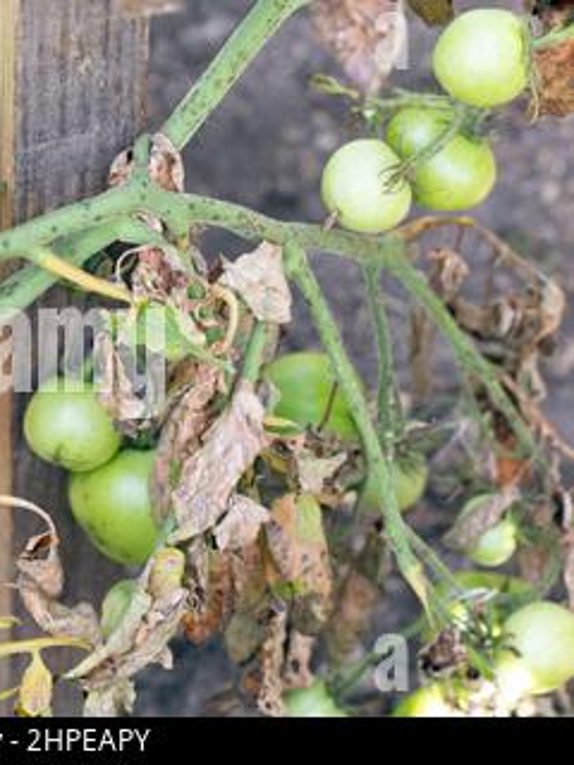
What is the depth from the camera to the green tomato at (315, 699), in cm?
107.1
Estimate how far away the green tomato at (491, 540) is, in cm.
110.9
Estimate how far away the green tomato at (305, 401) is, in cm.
108.6
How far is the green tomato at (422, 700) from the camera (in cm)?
102.2
